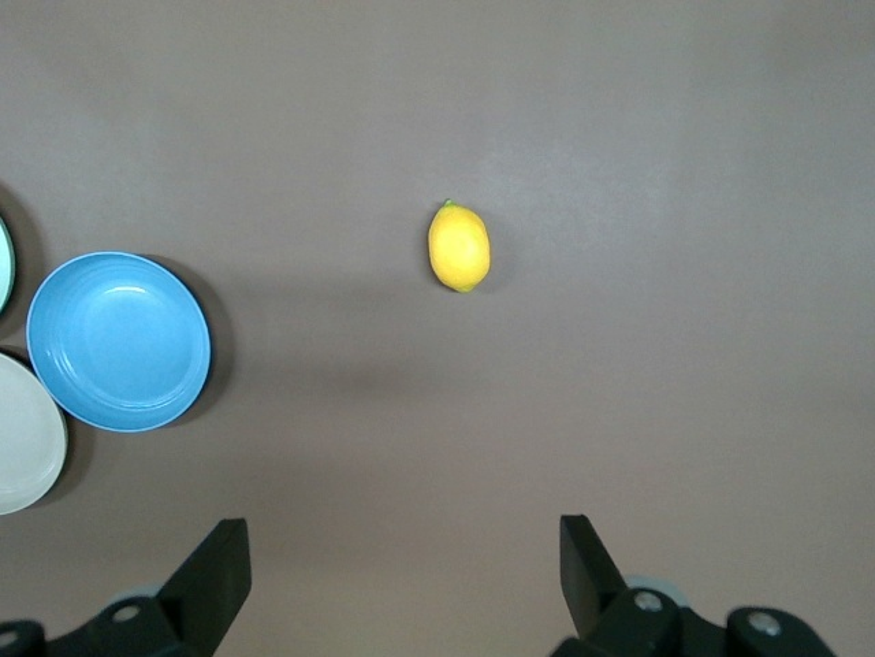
Which is the smaller physical object here, the lemon near (x=457, y=233) or the blue plate near (x=116, y=329)?
=> the lemon
In camera terms, the target is the lemon near (x=457, y=233): what left/right, up/down and forward/back move should the blue plate near (x=116, y=329) make to get there? [cm]
=> right: 37.2 centimeters; up: 9.3 centimeters; back: 6.3 centimeters
